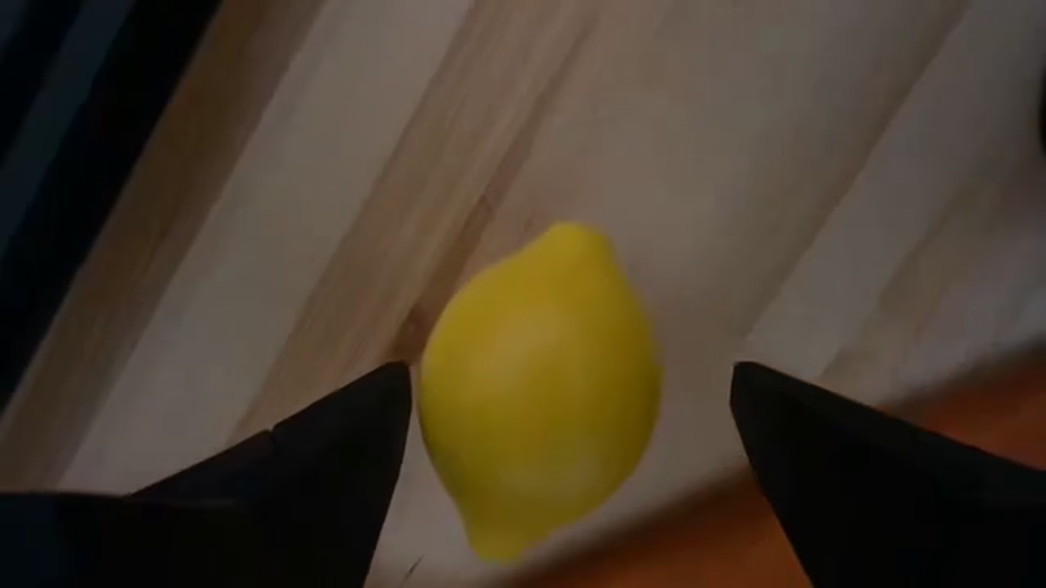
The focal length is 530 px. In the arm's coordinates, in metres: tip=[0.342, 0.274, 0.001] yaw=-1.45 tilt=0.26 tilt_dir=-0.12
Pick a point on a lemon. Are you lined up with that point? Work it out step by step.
Lemon: pixel (540, 384)
Where the gripper would land: (575, 390)
Gap right in the picture ≈ -0.008 m
Gap up in the picture ≈ 0.005 m
Picture right, in the arm's axes = (cos(yaw), sin(yaw)) = (cos(-1.45), sin(-1.45)) = (0.121, -0.993)
Picture up, in the arm's axes = (-sin(yaw), cos(yaw)) = (0.993, 0.121)
Move = gap right × picture right + gap up × picture up = -0.008 × (0.121, -0.993) + 0.005 × (0.993, 0.121) = (0.004, 0.009) m
Target = tip + move = (0.342, 0.274) + (0.004, 0.009) = (0.346, 0.283) m
Distance to move = √(0.004² + 0.009²) = 0.010 m
Lined up (within 0.02 m)? 0.010 < 0.02, so yes
